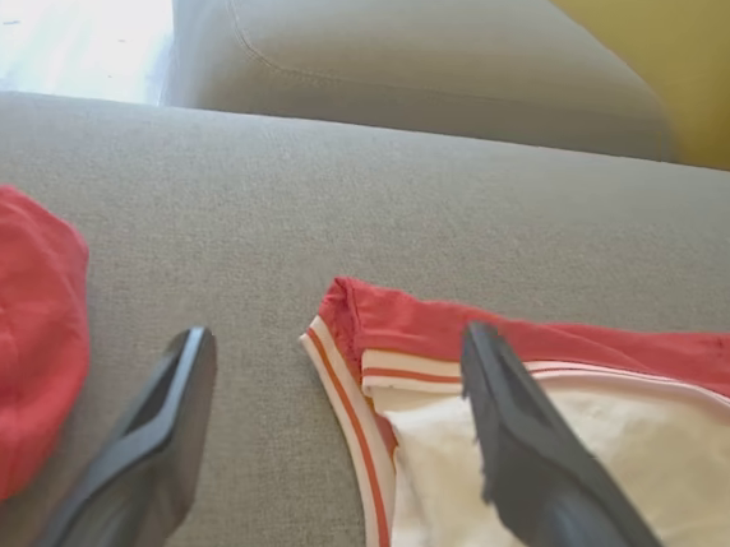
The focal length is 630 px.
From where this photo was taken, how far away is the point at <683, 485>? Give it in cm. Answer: 21.7 cm
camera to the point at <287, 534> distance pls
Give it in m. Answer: 0.202 m
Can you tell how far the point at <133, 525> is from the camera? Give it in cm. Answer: 7.1 cm
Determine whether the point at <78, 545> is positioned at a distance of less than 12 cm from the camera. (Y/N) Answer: Y
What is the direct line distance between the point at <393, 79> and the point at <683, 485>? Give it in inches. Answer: 20.1 in
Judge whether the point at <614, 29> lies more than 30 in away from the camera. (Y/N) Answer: Y
